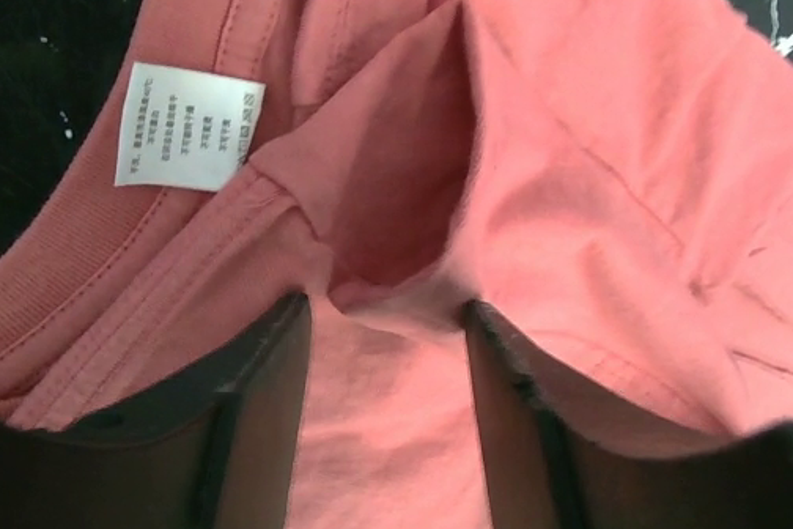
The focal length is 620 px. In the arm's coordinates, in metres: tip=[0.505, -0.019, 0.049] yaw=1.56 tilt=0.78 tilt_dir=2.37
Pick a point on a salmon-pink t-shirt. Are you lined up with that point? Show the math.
Salmon-pink t-shirt: at (527, 117)
Spot straight below the gripper: (387, 313)
Gap right in the image ≈ 0.050 m
Gap up in the image ≈ 0.043 m
Image right, in the arm's axes = (cos(yaw), sin(yaw)) = (cos(1.56), sin(1.56)) = (0.011, 1.000)
Image up, in the arm's axes = (-sin(yaw), cos(yaw)) = (-1.000, 0.011)
Move = gap right × image right + gap up × image up = 0.050 × (0.011, 1.000) + 0.043 × (-1.000, 0.011) = (-0.042, 0.050) m
New position = tip + move = (0.505, -0.019) + (-0.042, 0.050) = (0.463, 0.031) m
Distance to move = √((-0.042)² + 0.050²) = 0.065 m
Lined up (within 0.02 m)? 0.065 ≥ 0.02, so no
